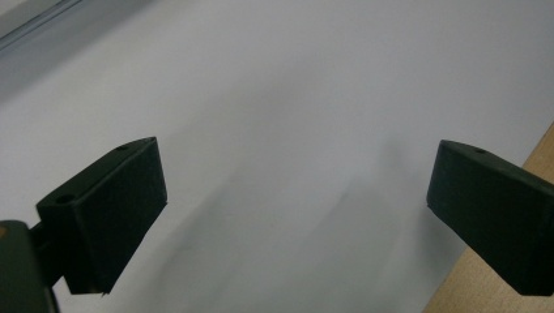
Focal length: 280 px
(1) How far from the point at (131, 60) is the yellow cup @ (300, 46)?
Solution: not visible
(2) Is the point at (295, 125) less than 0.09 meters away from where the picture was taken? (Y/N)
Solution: N
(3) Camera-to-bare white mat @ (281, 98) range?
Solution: approx. 0.139 meters
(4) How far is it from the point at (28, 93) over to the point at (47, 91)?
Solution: approx. 0.011 meters
